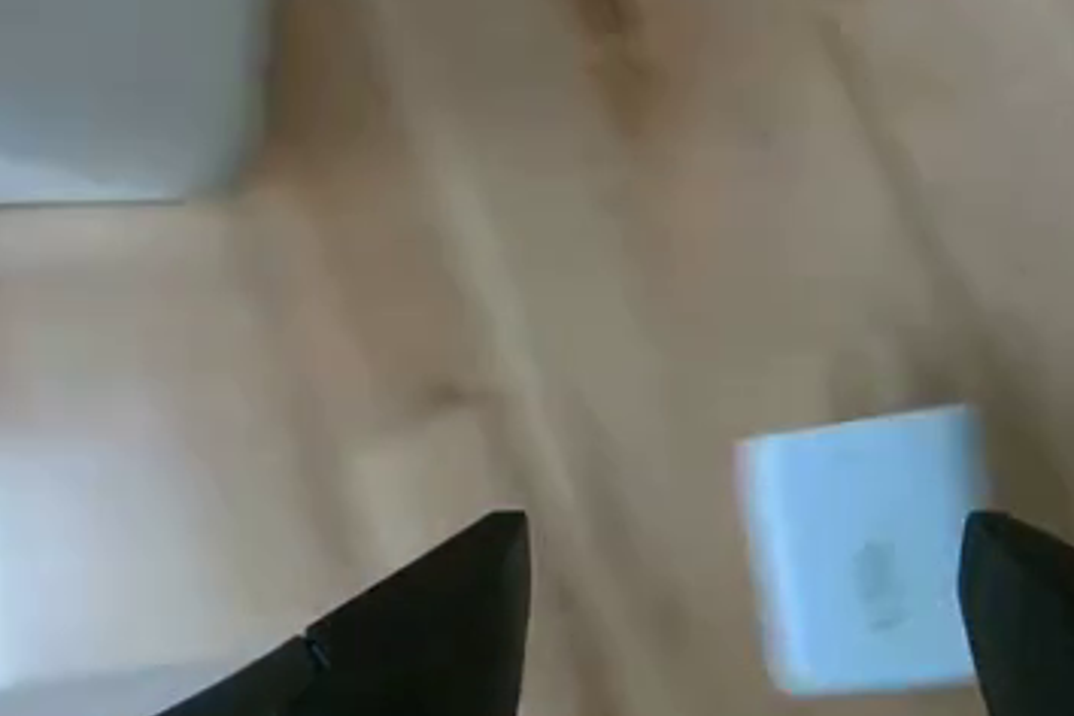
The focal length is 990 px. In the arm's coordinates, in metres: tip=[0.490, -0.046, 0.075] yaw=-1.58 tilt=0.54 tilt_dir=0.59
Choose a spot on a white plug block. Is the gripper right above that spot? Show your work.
White plug block: pixel (863, 493)
Where the gripper would land: (851, 536)
Error right in the picture ≈ 0.002 m
Error up in the picture ≈ 0.007 m
Picture right, in the arm's axes = (cos(yaw), sin(yaw)) = (cos(-1.58), sin(-1.58)) = (-0.009, -1.000)
Picture up, in the arm's axes = (-sin(yaw), cos(yaw)) = (1.000, -0.009)
Move = error right · picture right + error up · picture up = 0.002 · (-0.009, -1.000) + 0.007 · (1.000, -0.009) = (0.007, -0.002) m
Target = tip + move = (0.490, -0.046) + (0.007, -0.002) = (0.497, -0.048) m
Length of the move = √(0.007² + (-0.002)²) = 0.007 m
Lined up (within 0.02 m)? 0.007 < 0.02, so yes
